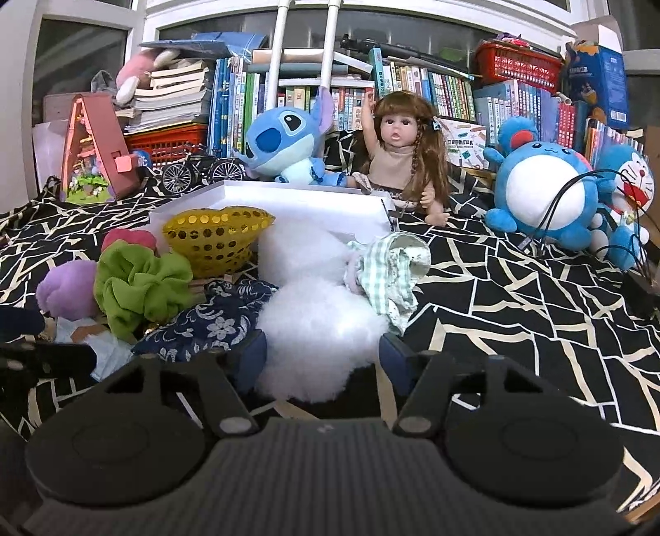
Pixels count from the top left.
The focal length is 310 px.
Estimate the camera's range to the spot at pixel (333,414). -> From the viewpoint of this photo, the spot at pixel (333,414) is 0.153 m away.
If I'm looking through this camera, how far away is the spot at pixel (91,301)? -> From where the picture was taken, the spot at pixel (91,301) is about 0.192 m away.
Depth of the spot at pixel (437,163) from the viewer? -> The distance from the camera to the spot at pixel (437,163) is 0.471 m.
Depth of the spot at pixel (321,257) from the viewer? -> The spot at pixel (321,257) is at a depth of 0.214 m.
For this image, is the camera closer to the spot at pixel (298,149) or not, when compared with the spot at pixel (236,5)? Reply YES or NO. -> YES.
